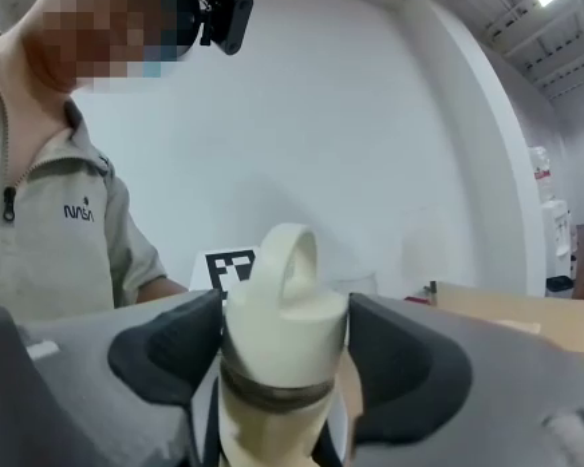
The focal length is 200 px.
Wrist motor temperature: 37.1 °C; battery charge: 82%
1. How much distance separates the camera from the lid at (283, 320) in centimetres? No need to be exact.
Approximately 8 cm
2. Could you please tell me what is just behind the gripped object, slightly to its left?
It is a card with a black and white square marker pattern printed on it.
3. what is distance of the spot at pixel (421, 114) to the camera
(Unit: centimetres) No need to be exact.
Approximately 81 cm
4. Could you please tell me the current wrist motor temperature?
The wrist motor temperature is 37.1 °C.
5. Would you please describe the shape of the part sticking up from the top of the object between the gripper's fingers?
An upright loop
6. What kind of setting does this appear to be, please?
An indoor space with white walls
